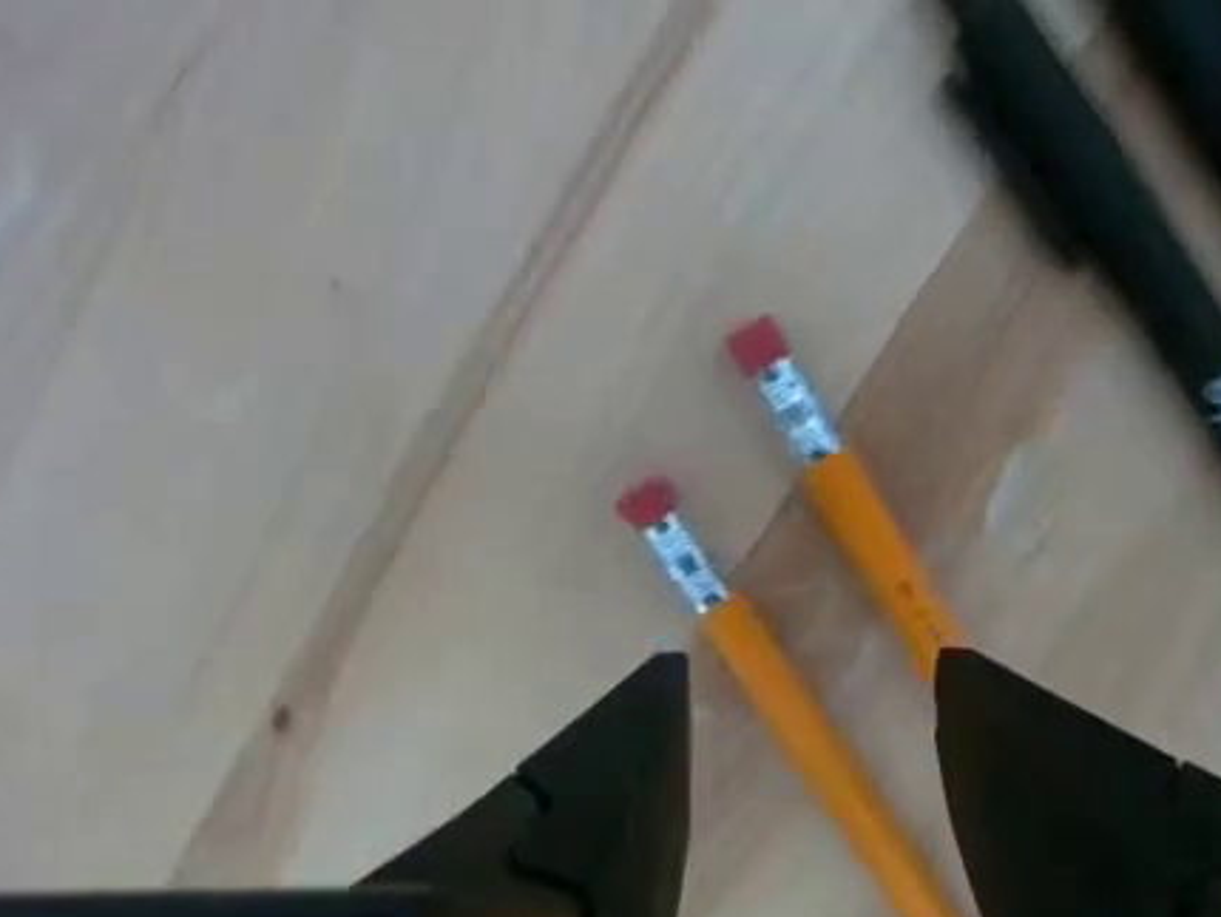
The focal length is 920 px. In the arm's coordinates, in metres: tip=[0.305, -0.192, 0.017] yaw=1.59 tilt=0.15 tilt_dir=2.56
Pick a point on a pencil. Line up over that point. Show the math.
Pencil: at (748, 648)
Spot straight below the gripper: (782, 626)
Error right in the picture ≈ -0.005 m
Error up in the picture ≈ -0.002 m
Picture right, in the arm's axes = (cos(yaw), sin(yaw)) = (cos(1.59), sin(1.59)) = (-0.019, 1.000)
Picture up, in the arm's axes = (-sin(yaw), cos(yaw)) = (-1.000, -0.019)
Move = error right × picture right + error up × picture up = -0.005 × (-0.019, 1.000) + (-0.002) × (-1.000, -0.019) = (0.002, -0.005) m
Target = tip + move = (0.305, -0.192) + (0.002, -0.005) = (0.307, -0.197) m
Length of the move = √(0.002² + (-0.005)²) = 0.005 m
Lined up already (within 0.02 m)? 0.005 < 0.02, so yes
